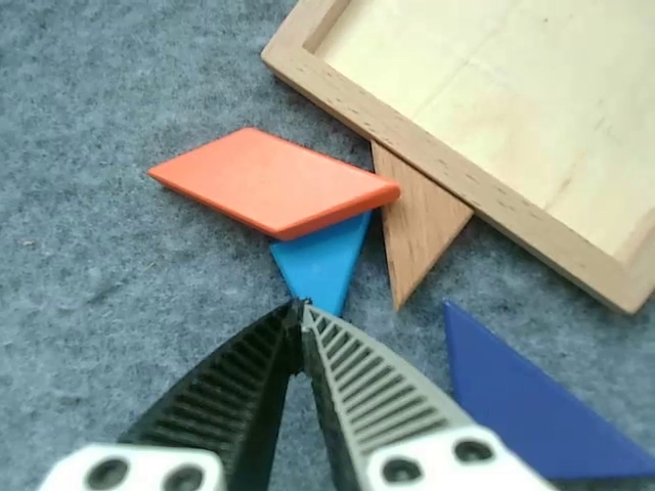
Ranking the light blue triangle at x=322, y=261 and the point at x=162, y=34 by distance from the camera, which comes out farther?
The point at x=162, y=34
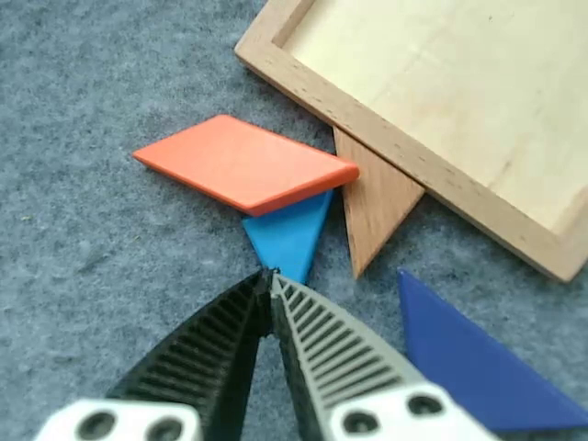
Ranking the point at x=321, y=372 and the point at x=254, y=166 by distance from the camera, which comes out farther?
The point at x=254, y=166
